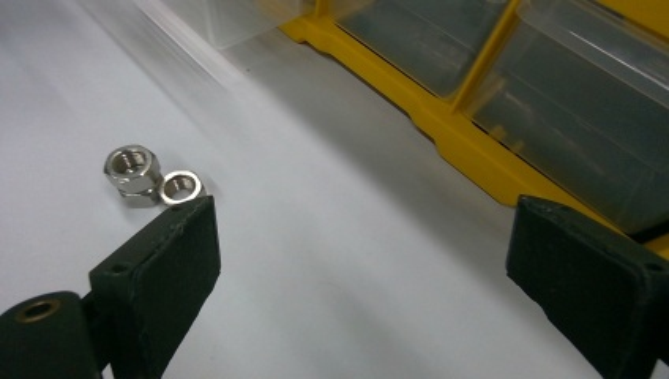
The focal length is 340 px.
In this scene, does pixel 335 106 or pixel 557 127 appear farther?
pixel 335 106

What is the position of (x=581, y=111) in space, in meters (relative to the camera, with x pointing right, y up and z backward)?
(0.120, 0.038, -0.165)

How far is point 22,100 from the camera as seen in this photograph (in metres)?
0.200

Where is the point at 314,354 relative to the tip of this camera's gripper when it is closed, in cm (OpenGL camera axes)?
(-1.7, -6.4, -3.7)

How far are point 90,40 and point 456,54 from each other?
24.4cm

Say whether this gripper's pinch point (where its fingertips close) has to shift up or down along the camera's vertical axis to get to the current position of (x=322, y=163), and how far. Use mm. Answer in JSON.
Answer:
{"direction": "up", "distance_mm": 24}

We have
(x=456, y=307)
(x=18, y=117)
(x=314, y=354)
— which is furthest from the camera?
(x=18, y=117)

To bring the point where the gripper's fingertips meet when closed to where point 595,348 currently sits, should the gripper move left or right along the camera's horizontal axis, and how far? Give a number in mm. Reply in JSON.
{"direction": "right", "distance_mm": 45}

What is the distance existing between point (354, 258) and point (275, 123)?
10.0 cm

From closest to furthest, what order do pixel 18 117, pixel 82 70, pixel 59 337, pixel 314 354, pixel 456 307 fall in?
pixel 59 337
pixel 314 354
pixel 456 307
pixel 18 117
pixel 82 70

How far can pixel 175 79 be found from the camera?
0.747 ft

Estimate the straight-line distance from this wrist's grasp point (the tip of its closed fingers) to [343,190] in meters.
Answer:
0.087

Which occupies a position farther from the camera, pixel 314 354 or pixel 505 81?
pixel 505 81

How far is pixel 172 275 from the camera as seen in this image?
71 mm

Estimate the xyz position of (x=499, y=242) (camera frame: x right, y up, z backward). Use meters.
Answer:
(0.095, -0.030, -0.194)

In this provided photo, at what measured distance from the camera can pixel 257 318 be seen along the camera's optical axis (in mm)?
154

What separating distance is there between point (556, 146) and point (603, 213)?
1.74 inches

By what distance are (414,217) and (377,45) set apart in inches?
4.73

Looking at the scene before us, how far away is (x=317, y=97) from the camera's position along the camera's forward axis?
0.238m

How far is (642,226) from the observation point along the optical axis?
0.561 ft

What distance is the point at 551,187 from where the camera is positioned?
0.189 metres

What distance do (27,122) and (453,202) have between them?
0.817 ft

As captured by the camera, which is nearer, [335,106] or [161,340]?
[161,340]

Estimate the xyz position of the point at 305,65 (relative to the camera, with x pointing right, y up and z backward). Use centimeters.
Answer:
(-2.1, 9.3, -25.4)

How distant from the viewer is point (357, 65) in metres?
0.239

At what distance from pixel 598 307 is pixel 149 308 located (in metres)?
0.088

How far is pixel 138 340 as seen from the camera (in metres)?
0.061
